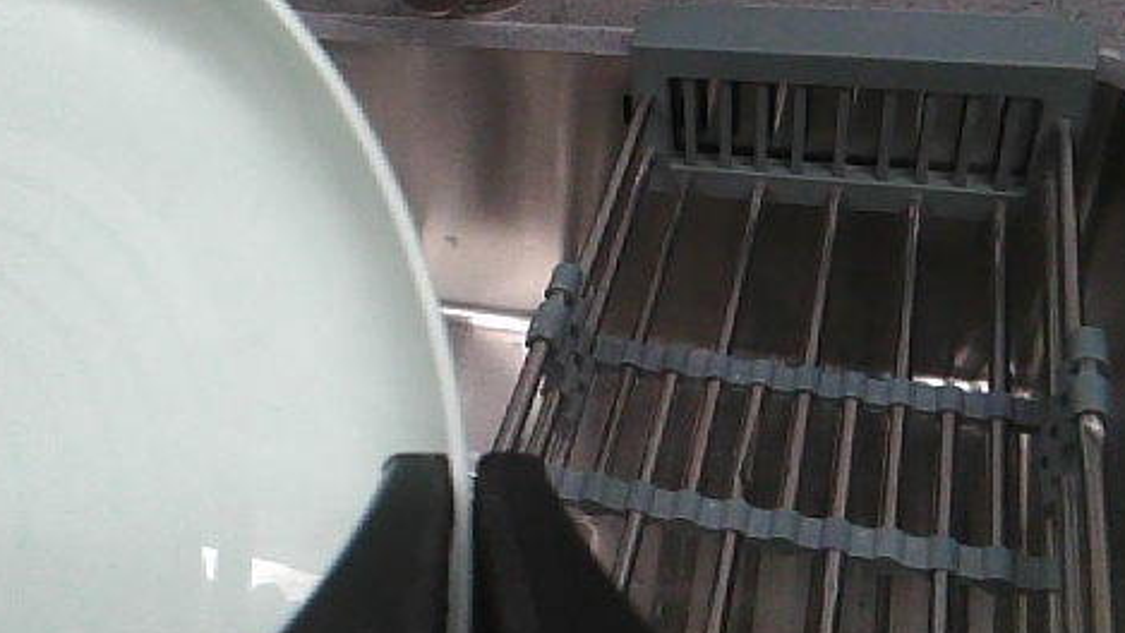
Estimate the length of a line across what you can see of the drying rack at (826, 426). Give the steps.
Physical size ~ 20.2 cm
Edges: (497, 439), (1106, 416)
Size in pixels = sqrt((1106 - 497)**2 + (439 - 416)**2) = 609 px
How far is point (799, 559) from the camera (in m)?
0.43
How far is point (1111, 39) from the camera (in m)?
0.50
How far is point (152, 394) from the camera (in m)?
0.16
